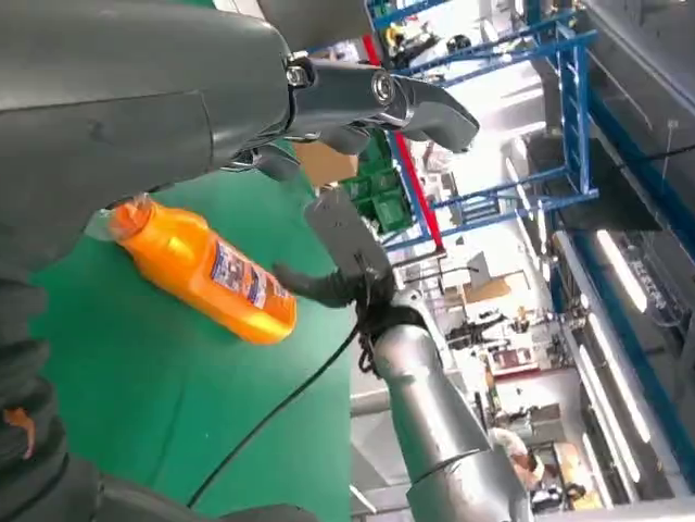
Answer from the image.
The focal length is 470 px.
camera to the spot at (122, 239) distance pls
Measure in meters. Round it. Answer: 0.41 meters
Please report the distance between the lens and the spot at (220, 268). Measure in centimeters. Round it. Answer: 46 centimeters
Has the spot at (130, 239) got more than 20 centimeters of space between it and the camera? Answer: yes
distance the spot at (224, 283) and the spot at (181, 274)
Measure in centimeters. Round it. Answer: 4 centimeters
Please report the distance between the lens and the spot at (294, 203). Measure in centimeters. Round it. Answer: 96 centimeters
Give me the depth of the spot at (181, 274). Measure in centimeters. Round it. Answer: 44 centimeters
